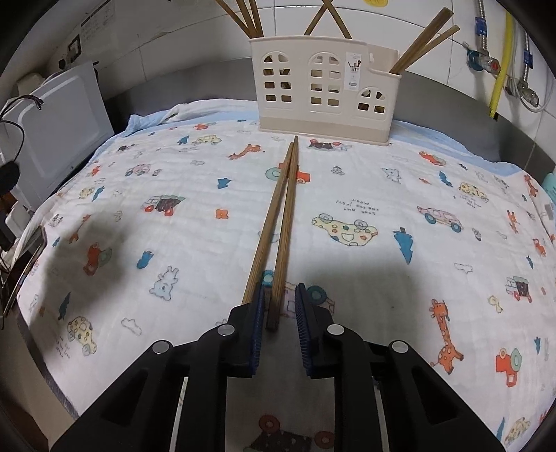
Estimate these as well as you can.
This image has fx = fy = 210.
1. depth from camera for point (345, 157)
0.227 m.
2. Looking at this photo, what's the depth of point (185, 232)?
0.166 m.
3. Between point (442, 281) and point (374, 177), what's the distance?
0.126 m.
